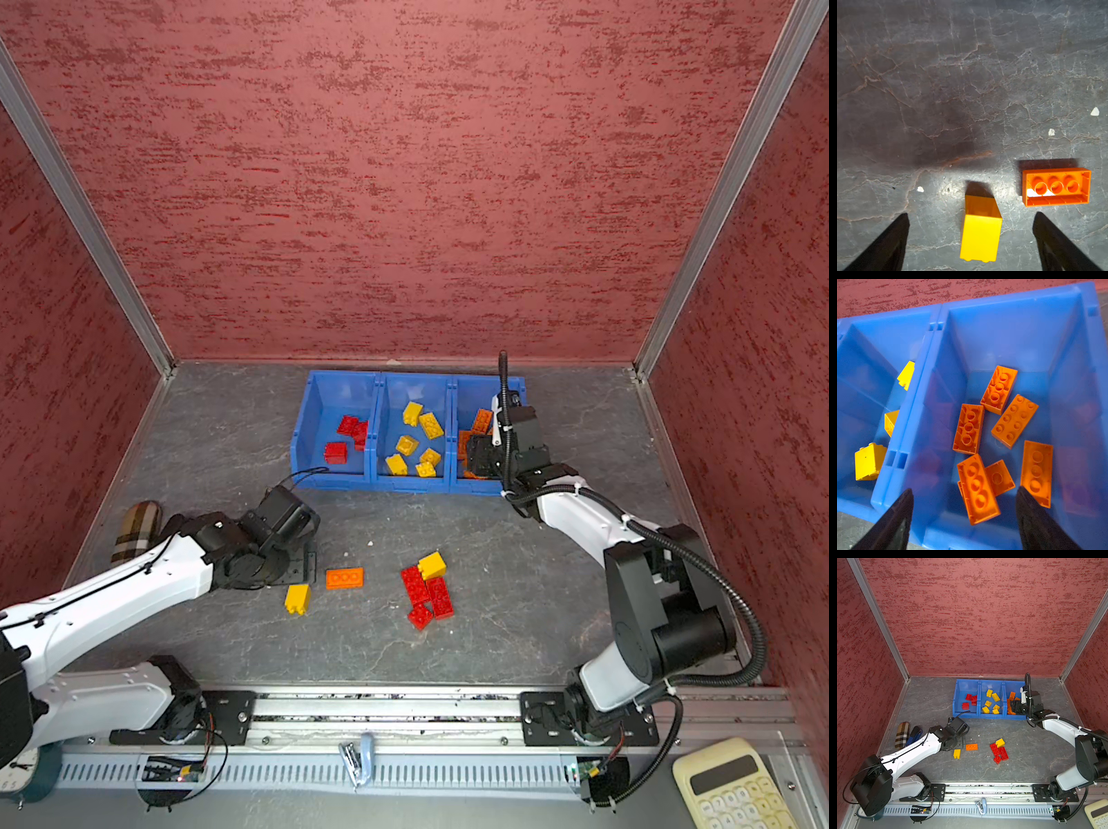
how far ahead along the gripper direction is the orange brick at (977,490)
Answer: 5.4 cm from the fingertips.
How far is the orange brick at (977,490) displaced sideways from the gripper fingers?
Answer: Looks like 1.8 cm to the right.
